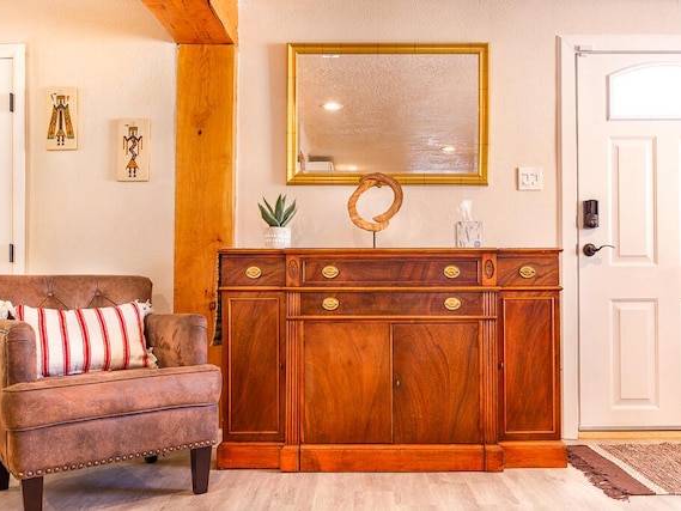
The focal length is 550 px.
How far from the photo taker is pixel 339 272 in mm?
2341

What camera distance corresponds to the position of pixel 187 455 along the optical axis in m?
2.56

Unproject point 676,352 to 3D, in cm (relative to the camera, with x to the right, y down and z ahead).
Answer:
(175, 50, 281)

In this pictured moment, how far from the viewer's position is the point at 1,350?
1875 mm

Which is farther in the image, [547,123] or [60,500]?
[547,123]

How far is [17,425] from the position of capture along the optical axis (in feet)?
5.81

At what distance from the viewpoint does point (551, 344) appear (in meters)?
2.36

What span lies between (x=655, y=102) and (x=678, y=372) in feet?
4.66

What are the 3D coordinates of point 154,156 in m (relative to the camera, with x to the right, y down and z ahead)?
(-0.96, -0.51, 2.86)

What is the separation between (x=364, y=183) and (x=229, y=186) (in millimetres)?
722

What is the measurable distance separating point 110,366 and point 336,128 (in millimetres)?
1572

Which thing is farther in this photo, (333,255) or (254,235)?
(254,235)

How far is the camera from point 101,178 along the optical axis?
287cm

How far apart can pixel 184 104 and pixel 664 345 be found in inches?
109

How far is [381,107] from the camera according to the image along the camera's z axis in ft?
9.37

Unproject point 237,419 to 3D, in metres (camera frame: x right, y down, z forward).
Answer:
(-0.44, 0.70, 2.36)

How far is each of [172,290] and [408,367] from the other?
51.0 inches

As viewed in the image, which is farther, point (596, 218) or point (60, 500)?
point (596, 218)

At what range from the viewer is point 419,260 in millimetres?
2333

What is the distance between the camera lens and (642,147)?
2849mm

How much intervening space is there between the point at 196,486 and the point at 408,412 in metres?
0.89
